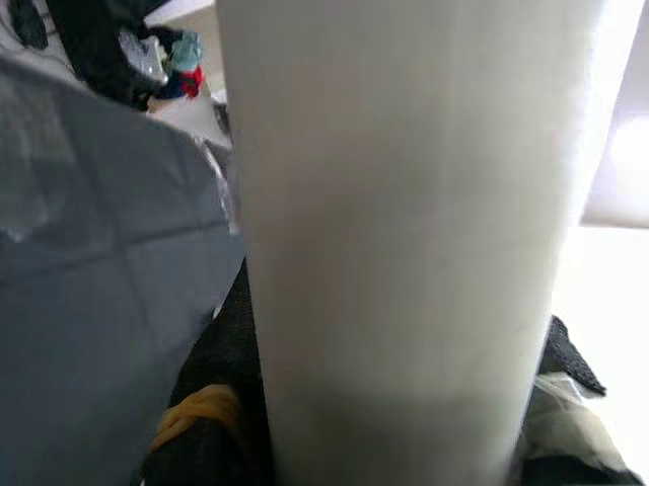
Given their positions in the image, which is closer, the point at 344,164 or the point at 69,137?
the point at 344,164

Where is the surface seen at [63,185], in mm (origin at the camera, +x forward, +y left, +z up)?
(300, 189, 38)

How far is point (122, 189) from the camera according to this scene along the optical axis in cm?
37.7

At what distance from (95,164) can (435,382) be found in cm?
36.6

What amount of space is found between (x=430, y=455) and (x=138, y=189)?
405 millimetres

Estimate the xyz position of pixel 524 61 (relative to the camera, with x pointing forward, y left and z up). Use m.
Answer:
(0.048, -0.024, 0.021)

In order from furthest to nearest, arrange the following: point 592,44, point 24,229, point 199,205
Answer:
1. point 199,205
2. point 24,229
3. point 592,44

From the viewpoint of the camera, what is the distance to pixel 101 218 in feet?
1.097

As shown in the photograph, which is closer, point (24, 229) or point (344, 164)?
point (344, 164)

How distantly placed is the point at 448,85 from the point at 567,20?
15 millimetres

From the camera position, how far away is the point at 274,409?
6.1 cm

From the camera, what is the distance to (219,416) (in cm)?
6.2

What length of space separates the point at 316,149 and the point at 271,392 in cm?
3.6

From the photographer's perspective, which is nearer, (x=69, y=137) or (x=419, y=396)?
(x=419, y=396)

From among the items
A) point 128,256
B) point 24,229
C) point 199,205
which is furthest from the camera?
point 199,205

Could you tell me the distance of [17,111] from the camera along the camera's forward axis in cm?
27.9

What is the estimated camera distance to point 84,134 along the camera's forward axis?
1.128 ft

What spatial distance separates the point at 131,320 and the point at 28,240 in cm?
10.8

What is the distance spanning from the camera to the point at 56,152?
0.303 meters

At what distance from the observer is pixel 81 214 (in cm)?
31.1

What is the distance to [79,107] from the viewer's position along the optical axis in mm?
348

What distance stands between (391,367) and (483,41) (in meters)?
0.043

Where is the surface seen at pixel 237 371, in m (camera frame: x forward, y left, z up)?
(0.064, 0.013, -0.021)
